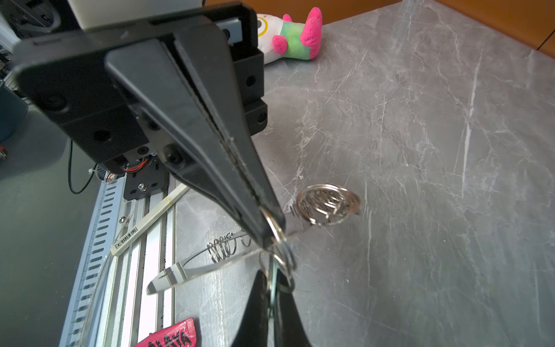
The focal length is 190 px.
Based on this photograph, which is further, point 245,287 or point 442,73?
point 442,73

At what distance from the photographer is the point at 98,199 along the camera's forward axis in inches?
12.76

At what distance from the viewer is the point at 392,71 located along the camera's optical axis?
15.40 inches

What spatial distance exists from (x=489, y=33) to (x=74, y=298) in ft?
2.78

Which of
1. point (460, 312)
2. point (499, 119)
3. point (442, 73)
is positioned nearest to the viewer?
point (460, 312)

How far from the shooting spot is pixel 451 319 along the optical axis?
19.0 centimetres

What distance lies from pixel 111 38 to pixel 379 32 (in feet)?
1.90

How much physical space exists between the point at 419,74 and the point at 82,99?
0.49 m

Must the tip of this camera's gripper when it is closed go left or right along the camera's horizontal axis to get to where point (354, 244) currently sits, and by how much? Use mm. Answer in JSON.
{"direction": "right", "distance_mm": 100}

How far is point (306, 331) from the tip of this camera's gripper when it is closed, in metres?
0.15

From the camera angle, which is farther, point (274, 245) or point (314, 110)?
point (314, 110)

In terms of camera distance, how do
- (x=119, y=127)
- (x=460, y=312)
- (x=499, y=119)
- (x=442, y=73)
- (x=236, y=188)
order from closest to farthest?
(x=236, y=188)
(x=119, y=127)
(x=460, y=312)
(x=499, y=119)
(x=442, y=73)

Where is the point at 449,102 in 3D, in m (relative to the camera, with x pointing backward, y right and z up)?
(-0.330, 0.303, 0.106)

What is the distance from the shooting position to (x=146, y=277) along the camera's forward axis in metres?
0.25

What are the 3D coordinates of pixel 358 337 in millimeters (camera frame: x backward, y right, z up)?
(-193, 86, -155)

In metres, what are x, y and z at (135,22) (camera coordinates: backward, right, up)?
(-0.081, -0.057, 0.057)

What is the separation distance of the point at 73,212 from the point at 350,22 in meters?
0.72

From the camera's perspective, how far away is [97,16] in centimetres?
7.8

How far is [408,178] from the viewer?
27.0cm

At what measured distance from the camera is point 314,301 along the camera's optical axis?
213 millimetres

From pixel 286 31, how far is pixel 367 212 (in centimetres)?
36.9

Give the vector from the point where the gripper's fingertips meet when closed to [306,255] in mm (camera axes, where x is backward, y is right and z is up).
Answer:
(-143, 42, -47)

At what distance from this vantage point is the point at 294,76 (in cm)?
42.8

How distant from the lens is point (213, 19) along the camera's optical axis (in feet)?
0.32

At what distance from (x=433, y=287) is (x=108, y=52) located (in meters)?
0.31

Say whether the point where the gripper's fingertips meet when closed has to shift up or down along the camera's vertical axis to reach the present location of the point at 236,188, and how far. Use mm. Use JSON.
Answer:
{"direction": "up", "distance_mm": 45}

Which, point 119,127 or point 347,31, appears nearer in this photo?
point 119,127
